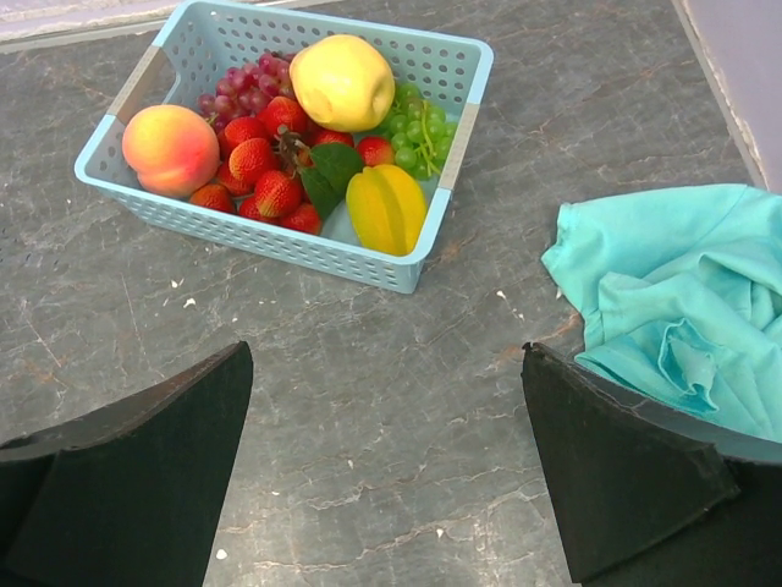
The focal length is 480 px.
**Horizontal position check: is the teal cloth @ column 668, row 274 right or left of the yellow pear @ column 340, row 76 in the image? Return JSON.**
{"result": "right"}

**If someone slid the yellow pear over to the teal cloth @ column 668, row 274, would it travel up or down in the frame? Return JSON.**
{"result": "down"}

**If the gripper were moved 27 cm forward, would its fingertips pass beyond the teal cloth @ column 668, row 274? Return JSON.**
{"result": true}

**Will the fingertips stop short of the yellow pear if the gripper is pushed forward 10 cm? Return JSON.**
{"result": true}

